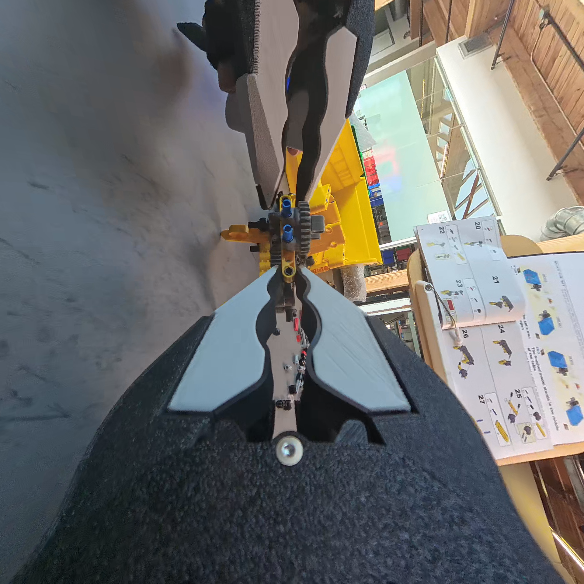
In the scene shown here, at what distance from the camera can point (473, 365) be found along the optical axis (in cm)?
36.8

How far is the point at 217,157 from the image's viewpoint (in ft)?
0.69

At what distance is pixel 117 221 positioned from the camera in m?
0.12

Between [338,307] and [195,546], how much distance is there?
0.08 meters

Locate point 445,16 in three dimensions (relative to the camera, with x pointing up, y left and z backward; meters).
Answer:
(5.047, -2.809, -4.485)

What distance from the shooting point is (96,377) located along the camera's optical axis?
0.10 metres

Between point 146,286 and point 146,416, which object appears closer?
point 146,416

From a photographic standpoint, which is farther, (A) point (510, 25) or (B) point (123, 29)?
(A) point (510, 25)

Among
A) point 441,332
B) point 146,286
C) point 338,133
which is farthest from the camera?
point 441,332

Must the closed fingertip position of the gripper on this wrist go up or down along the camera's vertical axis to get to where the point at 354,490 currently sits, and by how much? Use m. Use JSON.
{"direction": "down", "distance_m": 0.052}

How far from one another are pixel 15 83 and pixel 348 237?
0.57 m

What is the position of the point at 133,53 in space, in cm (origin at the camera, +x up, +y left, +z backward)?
(14.3, 9.6, -14.7)

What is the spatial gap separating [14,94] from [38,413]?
117 millimetres

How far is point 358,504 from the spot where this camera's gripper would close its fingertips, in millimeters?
121

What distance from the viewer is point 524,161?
3378mm

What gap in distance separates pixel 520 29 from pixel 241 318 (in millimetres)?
6419

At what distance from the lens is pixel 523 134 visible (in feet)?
11.40

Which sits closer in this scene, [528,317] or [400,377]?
[400,377]

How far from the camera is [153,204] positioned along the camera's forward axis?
0.460 ft

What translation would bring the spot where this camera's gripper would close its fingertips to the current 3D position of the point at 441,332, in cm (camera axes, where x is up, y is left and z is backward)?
(-7.5, -22.2, -21.2)

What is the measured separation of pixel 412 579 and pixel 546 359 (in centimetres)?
50.9

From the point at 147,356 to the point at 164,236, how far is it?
0.07 meters

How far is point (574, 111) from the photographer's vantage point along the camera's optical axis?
3175mm

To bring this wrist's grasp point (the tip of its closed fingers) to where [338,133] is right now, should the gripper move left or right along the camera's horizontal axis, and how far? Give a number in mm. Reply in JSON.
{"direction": "right", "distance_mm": 30}

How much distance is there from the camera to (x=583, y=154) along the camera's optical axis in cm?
313.5

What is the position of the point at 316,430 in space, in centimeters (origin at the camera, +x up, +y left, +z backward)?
(-14.5, -2.6, -25.7)

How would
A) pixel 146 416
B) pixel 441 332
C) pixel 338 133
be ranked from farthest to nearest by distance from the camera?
pixel 441 332
pixel 338 133
pixel 146 416
